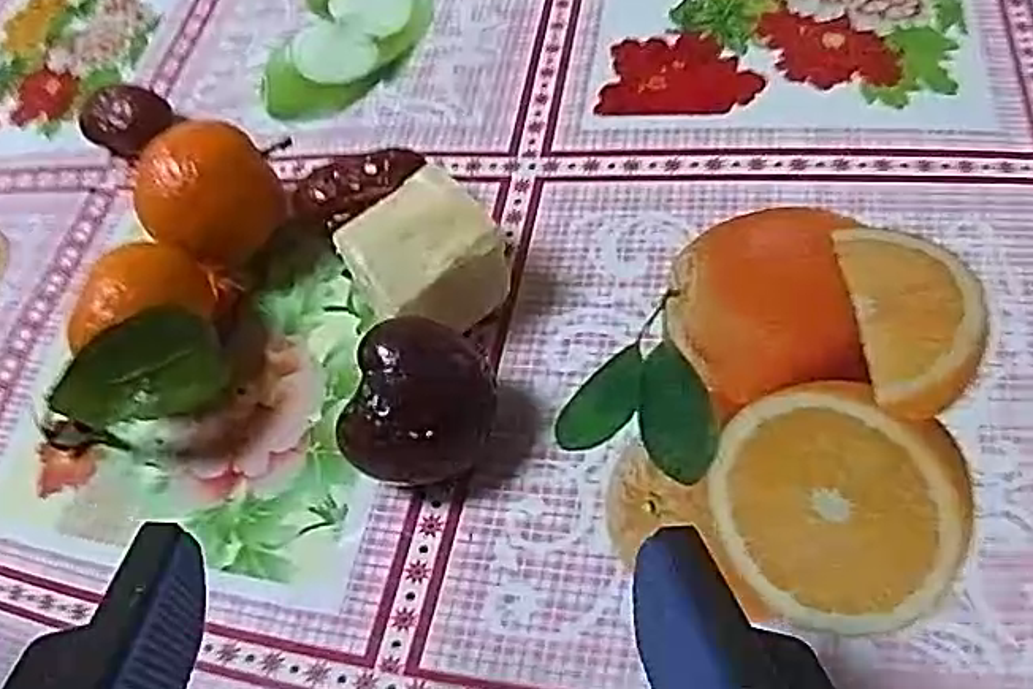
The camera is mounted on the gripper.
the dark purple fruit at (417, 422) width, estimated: 2.5 cm
